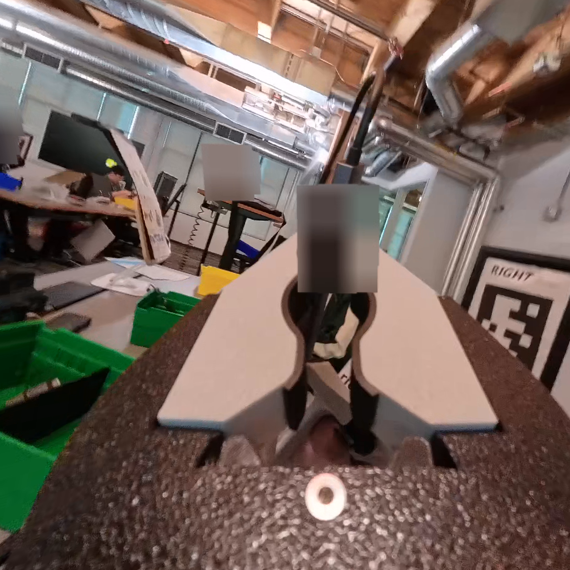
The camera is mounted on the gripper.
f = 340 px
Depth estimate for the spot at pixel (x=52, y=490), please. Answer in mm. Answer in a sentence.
In this image, the depth of the spot at pixel (x=52, y=490) is roughly 62 mm.
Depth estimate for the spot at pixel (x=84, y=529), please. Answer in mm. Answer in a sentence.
In this image, the depth of the spot at pixel (x=84, y=529) is roughly 56 mm.
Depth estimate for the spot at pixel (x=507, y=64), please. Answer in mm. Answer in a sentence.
In this image, the depth of the spot at pixel (x=507, y=64) is roughly 2955 mm.
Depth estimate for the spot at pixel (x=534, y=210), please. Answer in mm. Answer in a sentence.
In this image, the depth of the spot at pixel (x=534, y=210) is roughly 2990 mm.
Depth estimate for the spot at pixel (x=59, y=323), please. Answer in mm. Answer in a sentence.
In this image, the depth of the spot at pixel (x=59, y=323) is roughly 826 mm.
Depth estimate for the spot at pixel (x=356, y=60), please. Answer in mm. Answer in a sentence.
In this image, the depth of the spot at pixel (x=356, y=60) is roughly 3790 mm.
